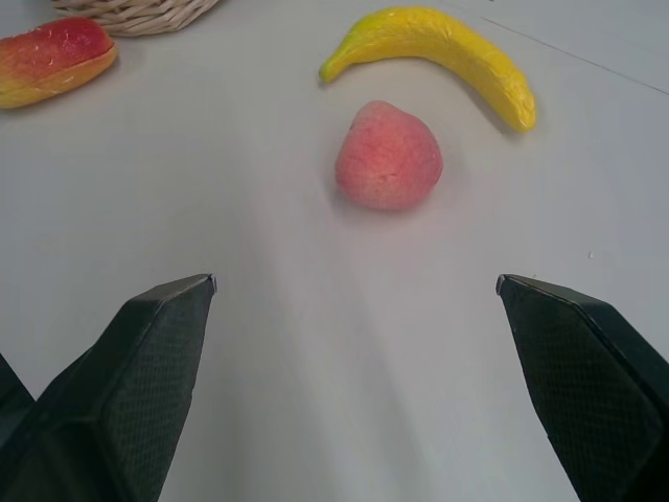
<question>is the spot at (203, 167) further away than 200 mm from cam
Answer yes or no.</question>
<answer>yes</answer>
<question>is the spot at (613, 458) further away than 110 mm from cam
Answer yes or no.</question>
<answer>no</answer>
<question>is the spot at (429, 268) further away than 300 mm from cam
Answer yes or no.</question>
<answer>no</answer>
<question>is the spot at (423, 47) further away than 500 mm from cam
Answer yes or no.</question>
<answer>no</answer>
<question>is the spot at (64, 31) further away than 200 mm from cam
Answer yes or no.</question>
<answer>yes</answer>
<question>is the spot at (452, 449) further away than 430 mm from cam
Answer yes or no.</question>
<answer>no</answer>
